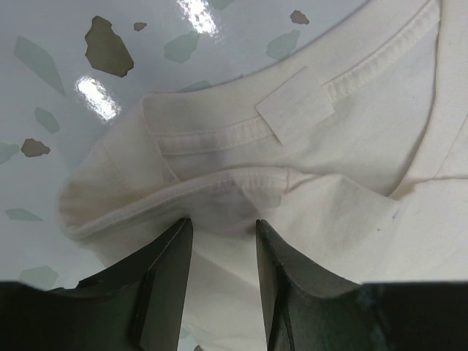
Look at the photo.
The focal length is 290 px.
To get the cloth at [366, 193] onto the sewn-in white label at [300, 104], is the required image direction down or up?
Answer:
Up.
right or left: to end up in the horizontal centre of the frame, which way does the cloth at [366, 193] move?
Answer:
Left.
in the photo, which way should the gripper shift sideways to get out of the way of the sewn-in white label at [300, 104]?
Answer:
Left.
